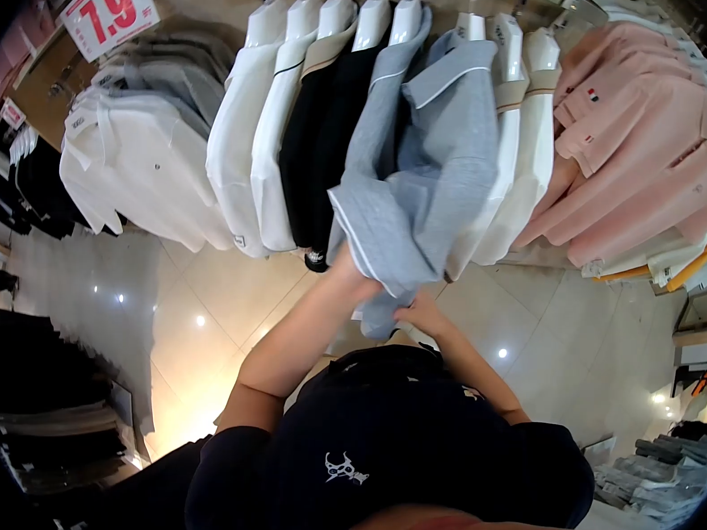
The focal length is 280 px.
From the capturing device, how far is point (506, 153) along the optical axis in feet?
0.931

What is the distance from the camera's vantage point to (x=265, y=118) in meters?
0.293

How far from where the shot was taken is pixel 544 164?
272 millimetres

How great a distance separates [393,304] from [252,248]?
288 millimetres

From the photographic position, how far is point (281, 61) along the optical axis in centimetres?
27.3

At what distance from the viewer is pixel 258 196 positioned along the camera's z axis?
36.9cm

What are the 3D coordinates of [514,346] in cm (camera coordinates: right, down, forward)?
(89.6, 47.2, 130.5)

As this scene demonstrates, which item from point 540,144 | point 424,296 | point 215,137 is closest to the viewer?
point 540,144

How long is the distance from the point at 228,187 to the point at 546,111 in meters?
0.455

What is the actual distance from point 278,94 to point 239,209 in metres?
0.192

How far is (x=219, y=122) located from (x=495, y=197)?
0.378 m

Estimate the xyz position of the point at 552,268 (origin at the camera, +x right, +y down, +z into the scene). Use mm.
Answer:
(1164, 40, 1308)

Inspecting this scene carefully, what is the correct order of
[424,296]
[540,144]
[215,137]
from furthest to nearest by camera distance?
1. [424,296]
2. [215,137]
3. [540,144]

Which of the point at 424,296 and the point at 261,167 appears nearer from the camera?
the point at 261,167

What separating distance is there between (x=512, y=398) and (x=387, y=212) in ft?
1.179

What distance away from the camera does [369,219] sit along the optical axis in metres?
0.250

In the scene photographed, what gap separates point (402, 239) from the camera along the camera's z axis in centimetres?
24.9

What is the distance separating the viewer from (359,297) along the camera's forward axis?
29.6cm

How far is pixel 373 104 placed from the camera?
27.3 cm

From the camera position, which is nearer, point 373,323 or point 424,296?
point 424,296

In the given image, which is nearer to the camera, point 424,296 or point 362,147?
point 362,147

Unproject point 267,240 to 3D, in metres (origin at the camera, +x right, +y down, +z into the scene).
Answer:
(-0.159, -0.044, 0.485)

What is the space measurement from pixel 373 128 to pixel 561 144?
0.328 m
